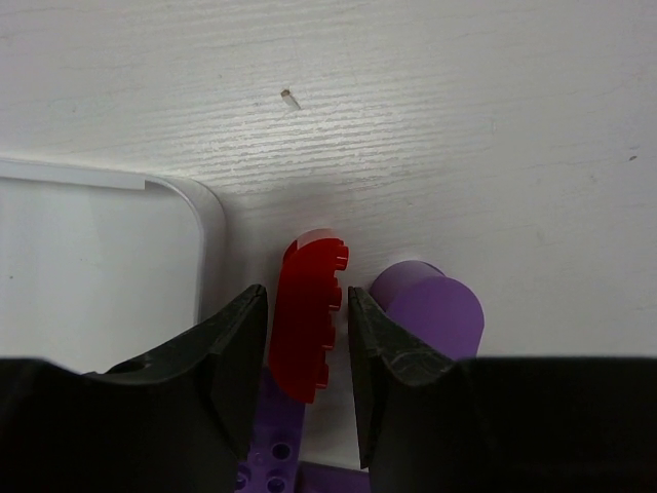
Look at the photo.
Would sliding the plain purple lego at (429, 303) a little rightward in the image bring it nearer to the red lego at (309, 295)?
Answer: no
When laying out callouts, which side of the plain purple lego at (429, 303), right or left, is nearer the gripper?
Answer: left
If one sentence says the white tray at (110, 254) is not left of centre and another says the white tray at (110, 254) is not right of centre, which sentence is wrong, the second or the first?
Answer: the first
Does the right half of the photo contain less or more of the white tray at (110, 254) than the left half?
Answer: less
